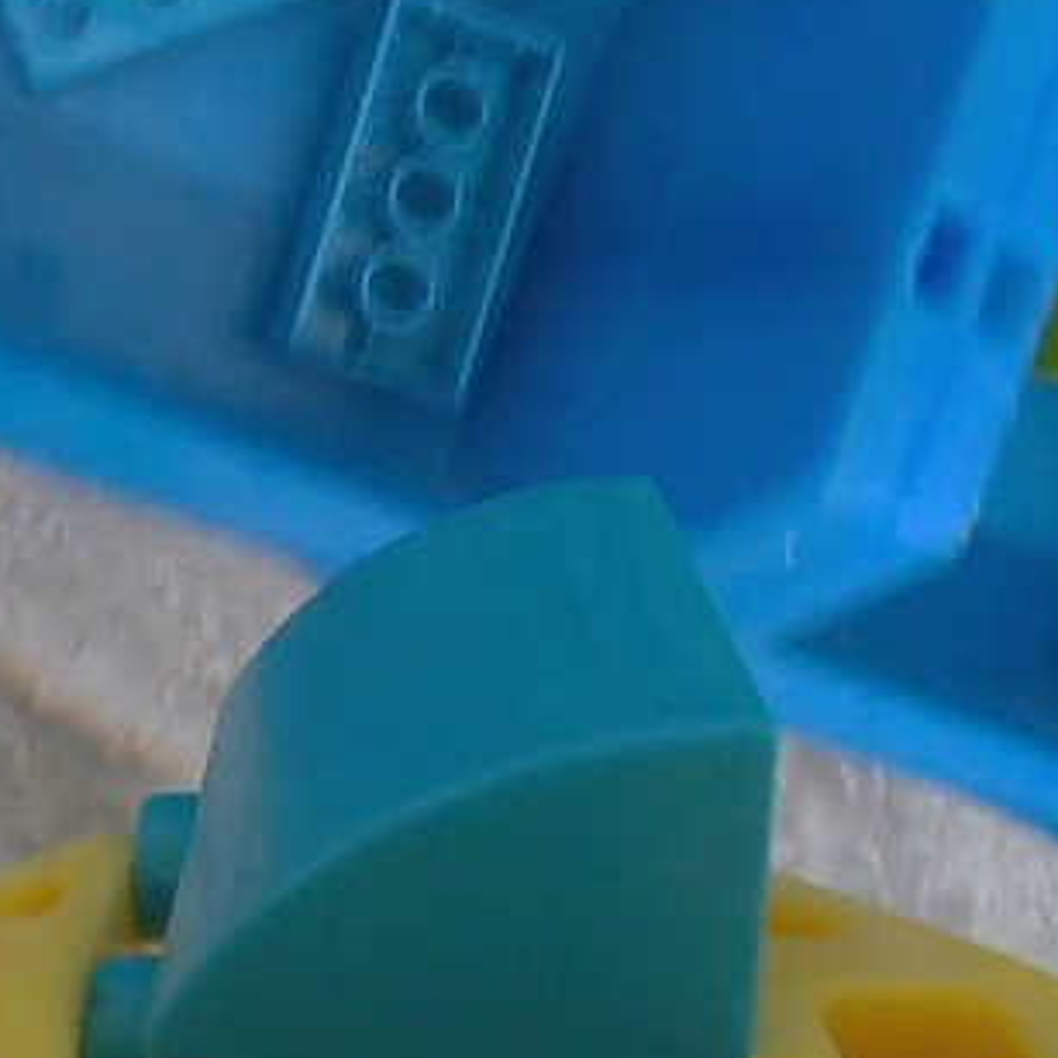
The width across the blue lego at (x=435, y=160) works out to 0.04 metres.
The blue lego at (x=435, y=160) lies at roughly 0.23 metres from the camera.
